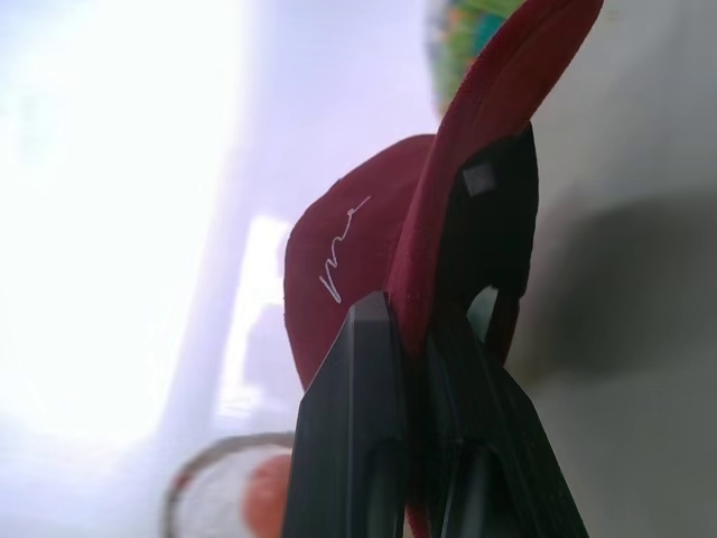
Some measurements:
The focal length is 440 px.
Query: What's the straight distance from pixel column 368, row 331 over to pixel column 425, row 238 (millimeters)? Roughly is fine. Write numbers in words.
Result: Nineteen millimetres.
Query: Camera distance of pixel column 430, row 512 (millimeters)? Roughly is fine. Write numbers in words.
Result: Sixty-seven millimetres.
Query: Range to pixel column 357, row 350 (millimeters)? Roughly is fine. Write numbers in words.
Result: Sixty-nine millimetres.
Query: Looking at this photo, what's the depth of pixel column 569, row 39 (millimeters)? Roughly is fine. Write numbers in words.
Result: Eighty-nine millimetres.
